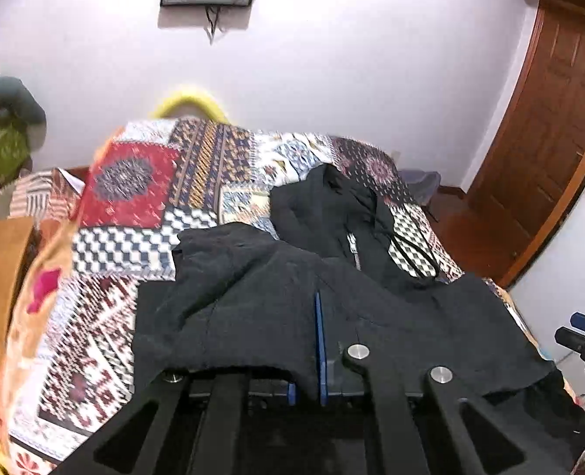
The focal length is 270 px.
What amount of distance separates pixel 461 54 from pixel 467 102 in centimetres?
37.3

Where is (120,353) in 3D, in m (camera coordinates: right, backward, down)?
(-0.196, -0.234, 0.131)

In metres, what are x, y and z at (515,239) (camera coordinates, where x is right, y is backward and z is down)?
(1.567, -1.403, 0.026)

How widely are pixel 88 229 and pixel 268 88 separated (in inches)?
42.80

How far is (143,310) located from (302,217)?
252mm

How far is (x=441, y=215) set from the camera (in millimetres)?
1632

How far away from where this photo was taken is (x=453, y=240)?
1.448m

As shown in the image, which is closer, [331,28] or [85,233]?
[85,233]

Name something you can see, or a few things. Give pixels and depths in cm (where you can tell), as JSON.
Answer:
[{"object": "large black hooded jacket", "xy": [307, 281]}, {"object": "wooden door", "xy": [559, 125]}, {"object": "patchwork cover", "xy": [133, 186], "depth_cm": 39.0}]

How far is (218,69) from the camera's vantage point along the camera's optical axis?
1.010 m

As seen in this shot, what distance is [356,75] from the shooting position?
1.168 m

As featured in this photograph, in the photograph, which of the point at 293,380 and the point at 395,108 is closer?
the point at 293,380

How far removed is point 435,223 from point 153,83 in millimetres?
1780

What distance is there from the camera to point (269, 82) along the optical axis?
1115 millimetres

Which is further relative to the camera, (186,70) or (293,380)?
(186,70)

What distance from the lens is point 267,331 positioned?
0.085 m

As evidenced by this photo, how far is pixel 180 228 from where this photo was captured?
14.80 inches

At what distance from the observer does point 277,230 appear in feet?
1.242
